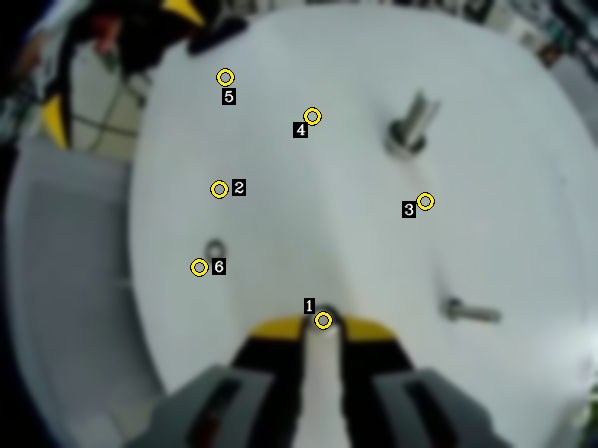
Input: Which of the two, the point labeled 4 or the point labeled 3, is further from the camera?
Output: The point labeled 4 lies farther out.
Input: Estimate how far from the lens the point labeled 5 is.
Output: The point labeled 5 sits about 0.222 meters away.
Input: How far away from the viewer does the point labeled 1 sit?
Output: 0.127 meters, roughly.
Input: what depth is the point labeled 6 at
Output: Approximately 0.166 meters.
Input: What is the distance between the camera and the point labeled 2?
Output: Roughly 0.181 meters.
